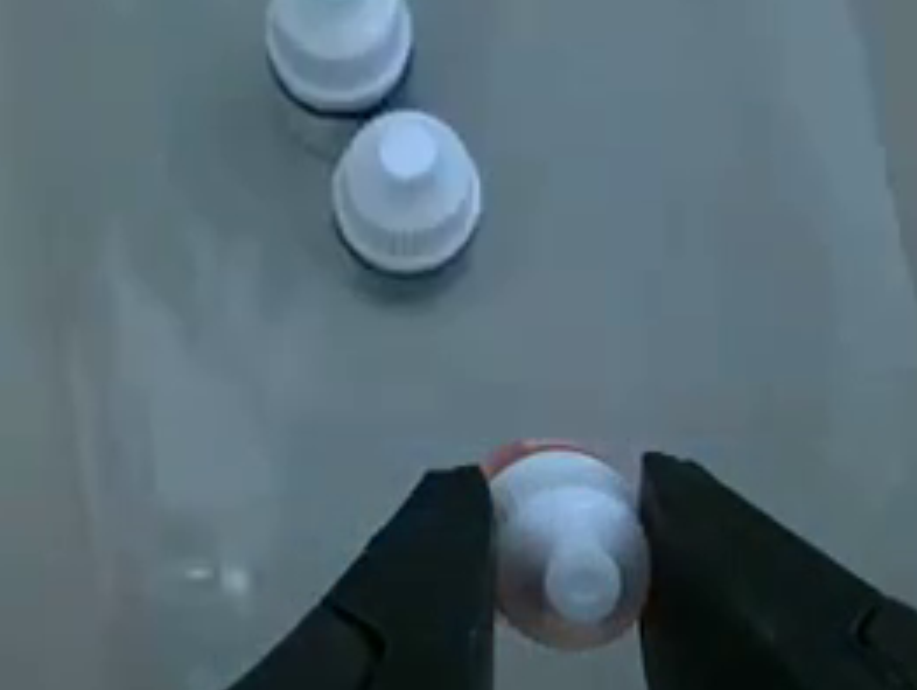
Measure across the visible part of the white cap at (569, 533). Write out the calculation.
Real size ≈ 1.8 cm
Edges: (562, 448), (580, 650)
Apparent size = √((580 − 562)² + (650 − 448)²) = 203 px
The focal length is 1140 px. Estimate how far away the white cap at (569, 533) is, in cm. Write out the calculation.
Distance from the camera = focal length × real size / apparent size = 1140 × 1.8 / 203 = 10.1 cm
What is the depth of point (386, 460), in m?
0.16
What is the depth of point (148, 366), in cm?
16.2
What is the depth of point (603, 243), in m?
0.17
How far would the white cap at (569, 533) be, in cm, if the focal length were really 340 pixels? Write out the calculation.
Distance from the camera = focal length × real size / apparent size = 340 × 1.8 / 203 = 3.0 cm
